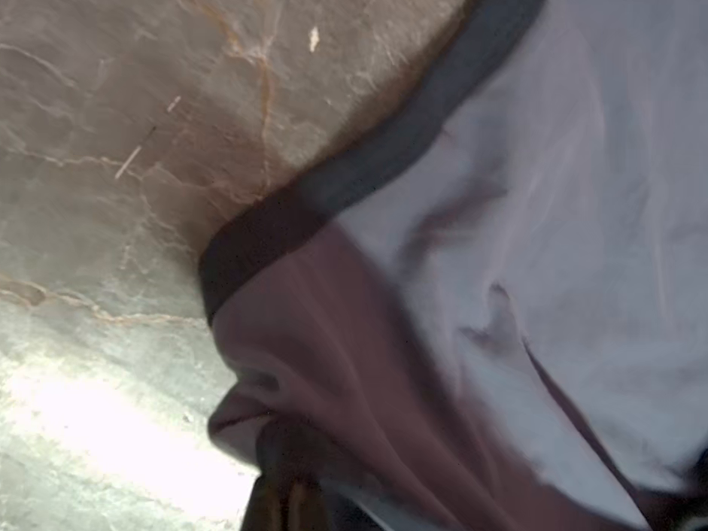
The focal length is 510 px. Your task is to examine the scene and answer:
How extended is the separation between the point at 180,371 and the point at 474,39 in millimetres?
124

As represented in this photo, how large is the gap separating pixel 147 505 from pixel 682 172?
0.21 m

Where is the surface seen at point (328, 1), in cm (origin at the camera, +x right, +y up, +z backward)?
(-0.7, 6.7, -13.0)

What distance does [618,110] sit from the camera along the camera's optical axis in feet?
0.58

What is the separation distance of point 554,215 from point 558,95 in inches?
1.41

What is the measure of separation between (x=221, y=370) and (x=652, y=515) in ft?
0.61

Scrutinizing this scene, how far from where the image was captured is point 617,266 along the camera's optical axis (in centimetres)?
19.3

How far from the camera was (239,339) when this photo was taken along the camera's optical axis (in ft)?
0.45

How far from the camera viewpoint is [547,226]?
0.17 m

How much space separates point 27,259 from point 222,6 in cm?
7.7

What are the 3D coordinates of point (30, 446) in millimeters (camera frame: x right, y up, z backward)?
(-86, -45, -128)

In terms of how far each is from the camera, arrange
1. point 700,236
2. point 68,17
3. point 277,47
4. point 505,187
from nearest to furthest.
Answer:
point 68,17, point 277,47, point 505,187, point 700,236

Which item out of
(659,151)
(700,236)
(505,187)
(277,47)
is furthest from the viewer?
(700,236)

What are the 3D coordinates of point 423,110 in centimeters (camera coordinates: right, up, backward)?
(1.9, 4.3, -14.9)

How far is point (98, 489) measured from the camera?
140mm

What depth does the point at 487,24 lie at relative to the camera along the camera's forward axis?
15.0 centimetres

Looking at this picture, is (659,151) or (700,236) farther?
(700,236)

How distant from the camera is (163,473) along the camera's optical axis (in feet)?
0.48

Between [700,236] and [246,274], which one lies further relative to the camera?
[700,236]

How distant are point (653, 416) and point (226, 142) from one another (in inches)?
7.68

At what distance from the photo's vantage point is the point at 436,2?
0.469ft

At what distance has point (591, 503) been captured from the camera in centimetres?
21.2
